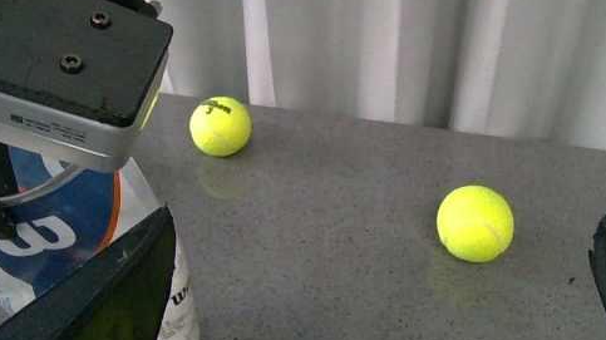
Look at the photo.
From the image, the width of the yellow tennis ball at (x=474, y=216) is estimated at 7 cm.
Looking through the camera, the yellow tennis ball at (x=474, y=216) is about 43 cm away.
